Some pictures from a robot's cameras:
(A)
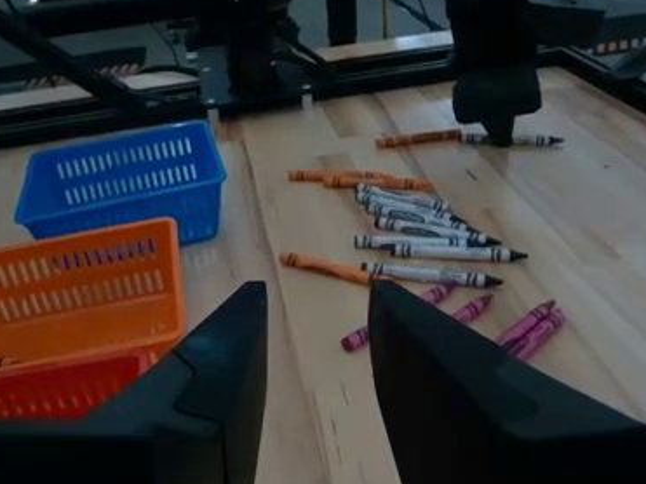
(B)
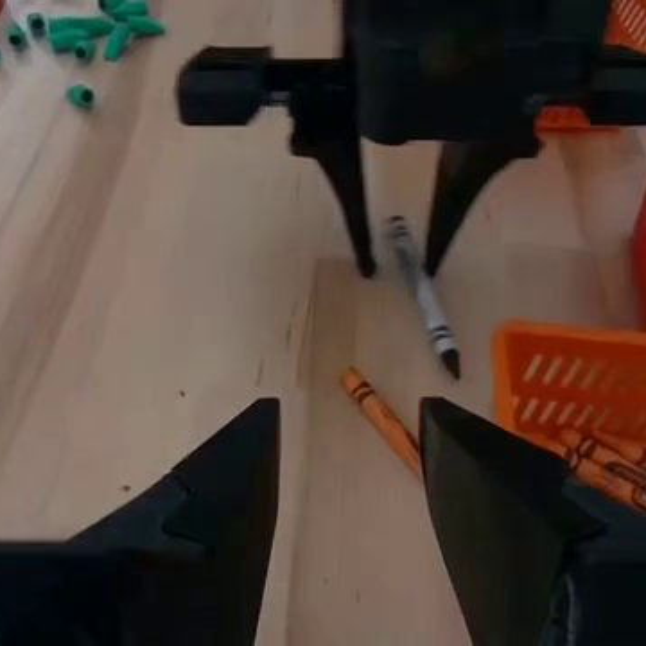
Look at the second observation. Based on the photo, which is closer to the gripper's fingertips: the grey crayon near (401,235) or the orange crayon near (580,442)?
The orange crayon
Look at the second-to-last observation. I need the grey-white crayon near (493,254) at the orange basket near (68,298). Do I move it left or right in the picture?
Left
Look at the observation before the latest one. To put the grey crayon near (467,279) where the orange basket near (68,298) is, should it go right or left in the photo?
Left
